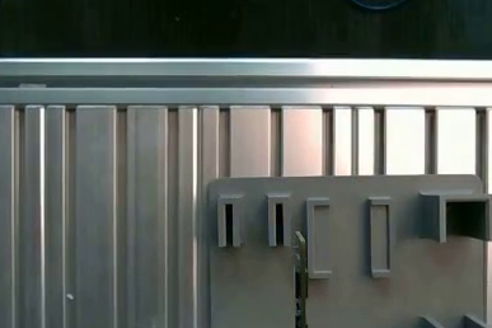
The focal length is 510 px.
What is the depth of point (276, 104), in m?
0.39
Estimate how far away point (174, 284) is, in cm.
38.6
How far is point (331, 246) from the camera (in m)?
0.38
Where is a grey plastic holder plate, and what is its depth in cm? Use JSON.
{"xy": [385, 276], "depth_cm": 36.8}
